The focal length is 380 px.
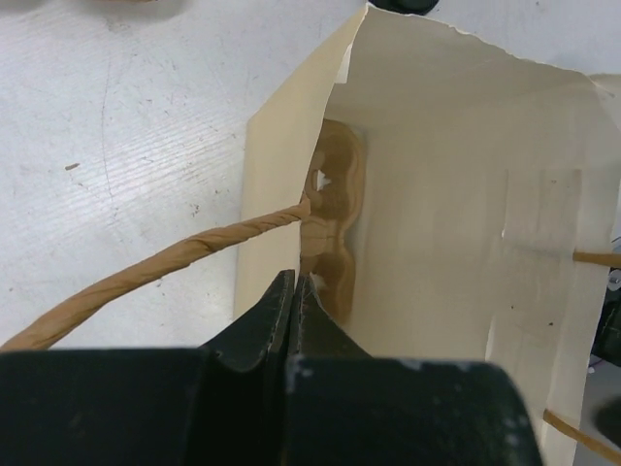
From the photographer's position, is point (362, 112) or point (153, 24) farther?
point (153, 24)

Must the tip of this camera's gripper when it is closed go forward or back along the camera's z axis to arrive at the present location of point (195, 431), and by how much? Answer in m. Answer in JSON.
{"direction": "back", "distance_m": 0.114}

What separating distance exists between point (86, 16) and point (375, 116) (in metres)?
0.261

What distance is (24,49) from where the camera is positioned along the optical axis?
31.5 cm

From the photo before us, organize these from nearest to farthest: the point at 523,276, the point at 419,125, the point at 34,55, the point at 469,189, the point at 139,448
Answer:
the point at 139,448 → the point at 523,276 → the point at 469,189 → the point at 419,125 → the point at 34,55

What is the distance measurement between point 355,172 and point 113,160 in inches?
8.69

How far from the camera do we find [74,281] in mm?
352

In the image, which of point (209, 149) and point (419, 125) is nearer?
point (419, 125)

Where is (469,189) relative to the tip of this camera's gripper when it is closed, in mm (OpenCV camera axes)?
(107, -47, 93)

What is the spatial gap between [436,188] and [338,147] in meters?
0.103

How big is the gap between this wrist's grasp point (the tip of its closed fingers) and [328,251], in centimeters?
20.9

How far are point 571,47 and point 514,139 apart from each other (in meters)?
0.366

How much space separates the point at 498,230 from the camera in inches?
8.77

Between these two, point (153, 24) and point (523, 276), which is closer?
point (523, 276)

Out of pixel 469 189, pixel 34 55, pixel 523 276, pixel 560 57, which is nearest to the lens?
pixel 523 276

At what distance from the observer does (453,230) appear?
25.8cm

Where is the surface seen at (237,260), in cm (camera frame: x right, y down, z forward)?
(-7.2, 2.4, 38.7)

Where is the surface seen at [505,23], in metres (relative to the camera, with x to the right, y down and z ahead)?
(0.220, -0.239, 0.423)

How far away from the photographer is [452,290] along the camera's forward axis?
0.826 ft

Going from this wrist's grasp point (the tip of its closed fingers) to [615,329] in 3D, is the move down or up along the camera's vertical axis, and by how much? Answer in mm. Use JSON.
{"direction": "down", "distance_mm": 80}

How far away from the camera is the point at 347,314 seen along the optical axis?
1.193ft

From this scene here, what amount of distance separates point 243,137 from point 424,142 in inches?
7.06

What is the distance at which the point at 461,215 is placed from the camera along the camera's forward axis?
0.825 feet

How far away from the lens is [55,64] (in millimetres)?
323

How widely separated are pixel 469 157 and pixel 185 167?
0.251m

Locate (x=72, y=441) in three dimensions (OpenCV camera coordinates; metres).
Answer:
(-0.019, 0.016, 0.030)

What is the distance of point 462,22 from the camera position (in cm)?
40.9
